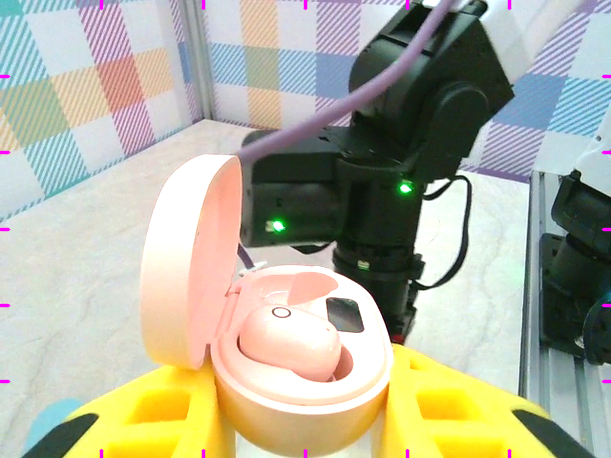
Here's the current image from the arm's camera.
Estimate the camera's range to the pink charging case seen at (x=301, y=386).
0.066 m.
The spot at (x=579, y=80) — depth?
0.581 m.
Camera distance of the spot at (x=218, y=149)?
0.764 m.
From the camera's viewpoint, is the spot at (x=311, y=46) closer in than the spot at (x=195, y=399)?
No.
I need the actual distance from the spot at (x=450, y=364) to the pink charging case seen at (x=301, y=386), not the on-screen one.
0.343 m.
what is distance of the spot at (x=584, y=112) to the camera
0.600 m.
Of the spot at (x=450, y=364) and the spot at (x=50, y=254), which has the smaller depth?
The spot at (x=450, y=364).
